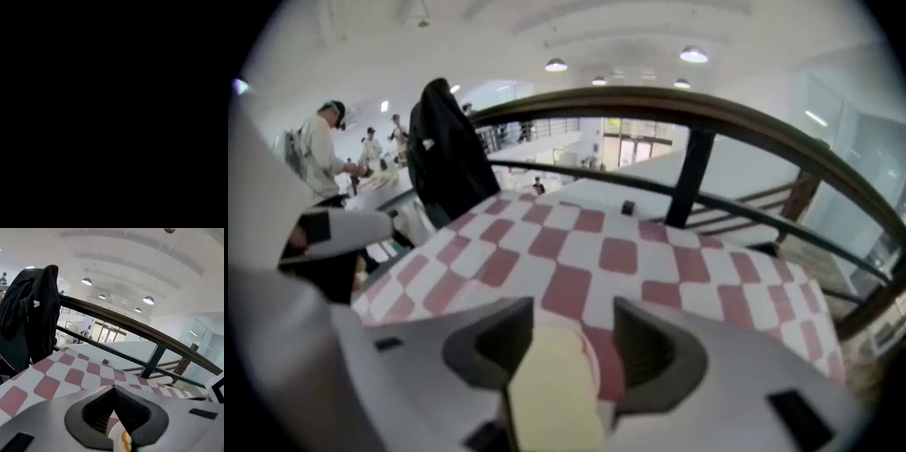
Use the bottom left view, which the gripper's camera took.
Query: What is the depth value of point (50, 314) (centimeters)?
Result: About 30.2cm from the camera.
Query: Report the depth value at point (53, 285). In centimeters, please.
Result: Roughly 30.3cm from the viewpoint.
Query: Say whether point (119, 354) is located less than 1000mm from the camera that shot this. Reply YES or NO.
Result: YES
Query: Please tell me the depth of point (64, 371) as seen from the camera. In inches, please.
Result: 11.2in or so.
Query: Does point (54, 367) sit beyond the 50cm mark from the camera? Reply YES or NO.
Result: NO
